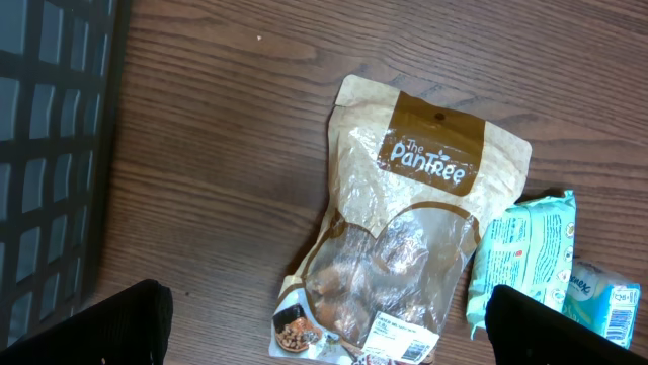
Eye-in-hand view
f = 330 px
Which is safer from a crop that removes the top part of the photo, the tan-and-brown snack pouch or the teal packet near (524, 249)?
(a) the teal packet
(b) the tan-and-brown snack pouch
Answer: (a)
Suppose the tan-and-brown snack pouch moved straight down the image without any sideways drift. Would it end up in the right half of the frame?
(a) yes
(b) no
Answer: (a)
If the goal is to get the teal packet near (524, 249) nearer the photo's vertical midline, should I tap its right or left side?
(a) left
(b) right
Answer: (b)
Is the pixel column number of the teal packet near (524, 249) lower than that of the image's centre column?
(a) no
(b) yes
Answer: (a)
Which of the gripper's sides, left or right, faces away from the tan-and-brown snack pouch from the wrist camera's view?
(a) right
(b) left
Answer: (b)
